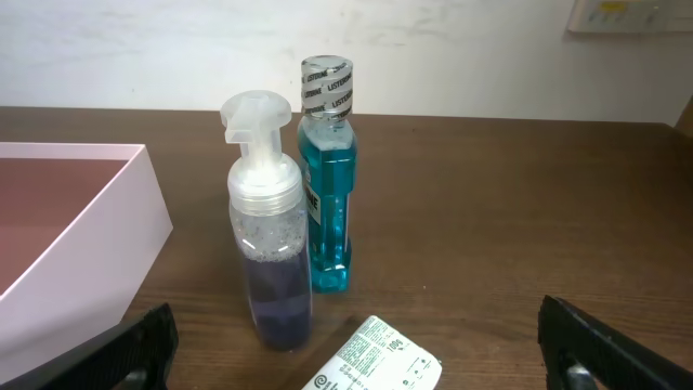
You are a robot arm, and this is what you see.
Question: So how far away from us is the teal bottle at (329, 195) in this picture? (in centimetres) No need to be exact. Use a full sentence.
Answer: Measured from the camera, the teal bottle at (329, 195) is 23 cm away.

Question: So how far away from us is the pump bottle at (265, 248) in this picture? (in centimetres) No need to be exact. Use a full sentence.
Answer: Measured from the camera, the pump bottle at (265, 248) is 19 cm away.

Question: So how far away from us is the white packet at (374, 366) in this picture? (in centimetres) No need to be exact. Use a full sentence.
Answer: Measured from the camera, the white packet at (374, 366) is 21 cm away.

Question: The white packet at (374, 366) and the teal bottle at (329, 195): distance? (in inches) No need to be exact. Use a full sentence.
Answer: The white packet at (374, 366) and the teal bottle at (329, 195) are 4 in apart.

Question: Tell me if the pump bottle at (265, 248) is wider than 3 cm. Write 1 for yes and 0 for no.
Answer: 1

